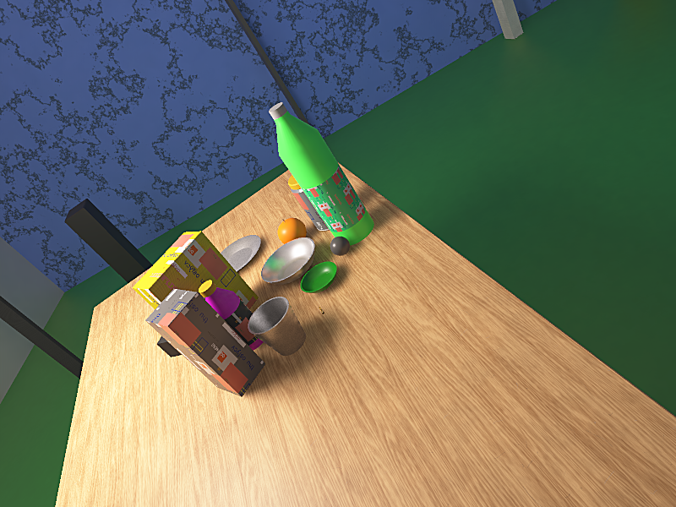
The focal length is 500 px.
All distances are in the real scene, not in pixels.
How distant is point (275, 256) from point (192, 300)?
13.43 inches

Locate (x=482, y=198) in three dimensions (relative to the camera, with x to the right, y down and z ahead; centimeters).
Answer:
(68.4, -26.3, 236.9)

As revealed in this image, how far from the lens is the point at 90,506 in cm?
84.7

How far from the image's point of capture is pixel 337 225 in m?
1.007

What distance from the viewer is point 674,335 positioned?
142.4cm

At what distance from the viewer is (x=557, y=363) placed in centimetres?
60.4

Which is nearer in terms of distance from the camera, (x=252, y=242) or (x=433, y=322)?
(x=433, y=322)

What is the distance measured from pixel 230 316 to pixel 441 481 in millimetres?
472

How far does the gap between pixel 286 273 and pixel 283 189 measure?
432 mm

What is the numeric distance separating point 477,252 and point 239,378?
148.1cm

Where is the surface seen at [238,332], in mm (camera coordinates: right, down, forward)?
(-182, 145, 913)

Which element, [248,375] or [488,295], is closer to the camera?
[488,295]

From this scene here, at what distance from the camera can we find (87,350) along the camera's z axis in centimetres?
131.6

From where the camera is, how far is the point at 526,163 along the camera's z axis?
7.844 feet

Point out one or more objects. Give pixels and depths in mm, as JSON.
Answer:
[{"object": "bottle", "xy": [320, 177], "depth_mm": 944}, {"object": "plate", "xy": [242, 251], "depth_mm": 1271}, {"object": "bowl", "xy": [318, 277], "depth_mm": 1001}]

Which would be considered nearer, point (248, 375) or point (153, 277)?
point (248, 375)

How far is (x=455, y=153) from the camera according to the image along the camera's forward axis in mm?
2807

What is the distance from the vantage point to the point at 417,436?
2.058 feet
